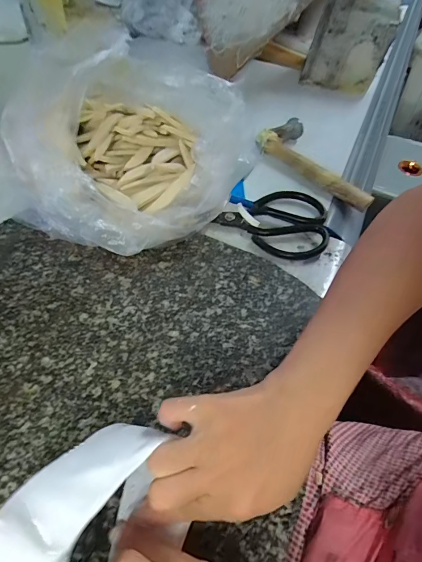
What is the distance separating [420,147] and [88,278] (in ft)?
3.660

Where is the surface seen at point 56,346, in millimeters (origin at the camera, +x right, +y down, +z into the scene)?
(-135, 57, 312)

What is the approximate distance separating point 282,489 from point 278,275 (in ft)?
0.679

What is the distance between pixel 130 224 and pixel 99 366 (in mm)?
126

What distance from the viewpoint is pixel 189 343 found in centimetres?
32.2

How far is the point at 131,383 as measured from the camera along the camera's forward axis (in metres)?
0.296

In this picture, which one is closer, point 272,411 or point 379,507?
point 272,411

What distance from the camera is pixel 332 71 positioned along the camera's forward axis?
1.972 feet

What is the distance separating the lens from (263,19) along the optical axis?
0.606 metres

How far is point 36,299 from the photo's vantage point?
1.111 ft

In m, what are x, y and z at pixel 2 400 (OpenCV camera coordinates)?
(-0.165, 0.094, 0.283)

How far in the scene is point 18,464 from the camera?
0.257 metres

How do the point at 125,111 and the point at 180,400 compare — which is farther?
the point at 125,111

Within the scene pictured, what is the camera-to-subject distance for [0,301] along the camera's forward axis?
1.099 ft

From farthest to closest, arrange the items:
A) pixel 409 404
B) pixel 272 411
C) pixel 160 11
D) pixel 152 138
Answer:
pixel 160 11
pixel 409 404
pixel 152 138
pixel 272 411

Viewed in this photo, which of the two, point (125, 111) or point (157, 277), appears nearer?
point (157, 277)

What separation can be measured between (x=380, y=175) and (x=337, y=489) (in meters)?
1.040

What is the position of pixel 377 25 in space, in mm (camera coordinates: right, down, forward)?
(240, -370, 518)

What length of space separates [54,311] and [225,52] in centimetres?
53.5

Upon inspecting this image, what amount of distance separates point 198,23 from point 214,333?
635 millimetres

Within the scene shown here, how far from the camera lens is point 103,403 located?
0.286 m

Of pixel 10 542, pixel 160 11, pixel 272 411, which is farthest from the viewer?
pixel 160 11

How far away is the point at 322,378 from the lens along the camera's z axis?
24.0 cm
